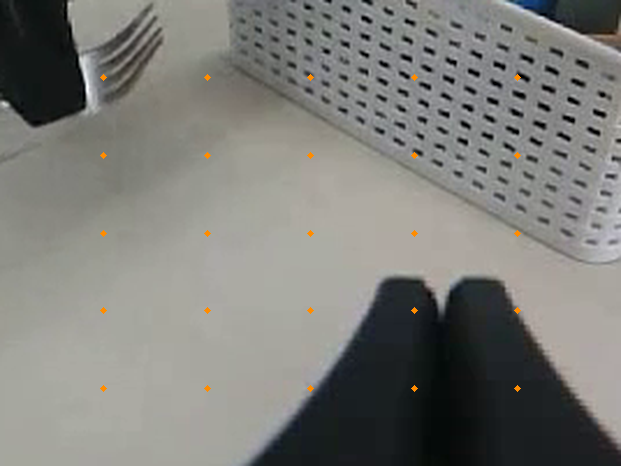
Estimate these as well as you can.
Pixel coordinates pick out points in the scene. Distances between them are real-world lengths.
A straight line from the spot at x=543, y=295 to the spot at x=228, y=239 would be 11.2 centimeters long.
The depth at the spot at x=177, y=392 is 35.8 centimeters.
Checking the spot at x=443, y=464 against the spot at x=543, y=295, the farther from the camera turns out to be the spot at x=543, y=295.
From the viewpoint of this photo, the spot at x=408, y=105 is 42.5 centimeters away.
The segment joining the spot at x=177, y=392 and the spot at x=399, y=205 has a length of 11.7 centimeters.
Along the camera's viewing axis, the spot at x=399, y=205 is 42.9 centimeters out.
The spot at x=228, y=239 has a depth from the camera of 41.1 centimeters.
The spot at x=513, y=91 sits 38.1 centimeters from the camera.
